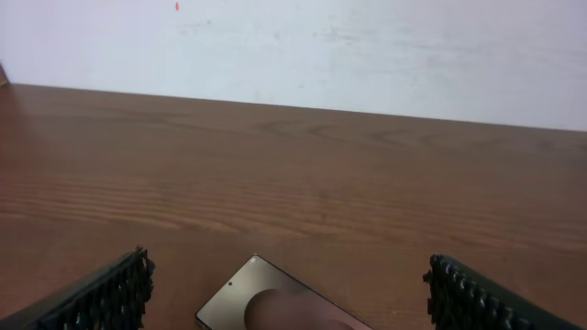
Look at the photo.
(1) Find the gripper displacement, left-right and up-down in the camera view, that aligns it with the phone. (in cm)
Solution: 2.6 to the left and 13.9 down
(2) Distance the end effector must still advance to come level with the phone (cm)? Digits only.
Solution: 10.2
